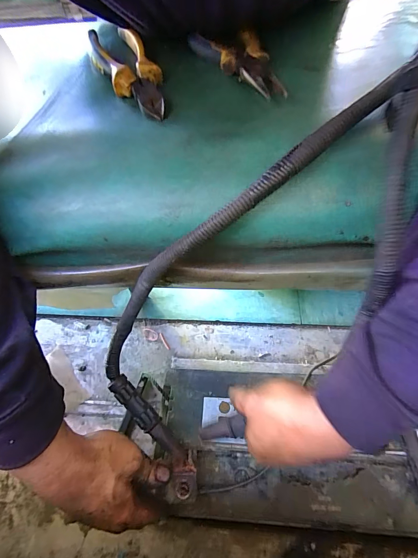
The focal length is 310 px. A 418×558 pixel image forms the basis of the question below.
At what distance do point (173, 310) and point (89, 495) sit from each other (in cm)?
32.3

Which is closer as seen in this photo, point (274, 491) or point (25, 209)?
point (25, 209)

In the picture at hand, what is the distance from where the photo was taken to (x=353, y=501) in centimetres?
34.3

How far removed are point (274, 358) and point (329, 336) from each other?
10.1 cm

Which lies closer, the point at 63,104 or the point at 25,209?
the point at 25,209

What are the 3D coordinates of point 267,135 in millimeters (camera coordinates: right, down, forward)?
(45, -110, 241)

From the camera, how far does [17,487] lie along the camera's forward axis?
42.3cm

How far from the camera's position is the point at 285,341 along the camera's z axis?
52.2 cm

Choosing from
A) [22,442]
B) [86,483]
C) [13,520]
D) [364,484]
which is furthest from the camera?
[13,520]

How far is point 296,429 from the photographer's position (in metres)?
0.24

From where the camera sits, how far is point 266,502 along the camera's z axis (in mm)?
349

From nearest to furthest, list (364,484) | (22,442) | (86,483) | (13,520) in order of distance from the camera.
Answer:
(22,442)
(86,483)
(364,484)
(13,520)

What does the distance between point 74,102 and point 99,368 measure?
0.39m

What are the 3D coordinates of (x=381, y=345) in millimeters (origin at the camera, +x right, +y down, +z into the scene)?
(122, 47, 222)

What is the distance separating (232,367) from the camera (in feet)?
1.65

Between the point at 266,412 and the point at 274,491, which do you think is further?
the point at 274,491

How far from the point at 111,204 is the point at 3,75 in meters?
0.12

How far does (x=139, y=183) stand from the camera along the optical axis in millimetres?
236

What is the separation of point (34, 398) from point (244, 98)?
29.9 centimetres

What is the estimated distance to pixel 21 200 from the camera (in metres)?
0.24

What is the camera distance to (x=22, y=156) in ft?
0.83

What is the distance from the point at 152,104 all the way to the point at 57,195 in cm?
11.5

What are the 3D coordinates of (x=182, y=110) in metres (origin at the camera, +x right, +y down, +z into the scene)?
(-0.023, -0.147, 0.273)
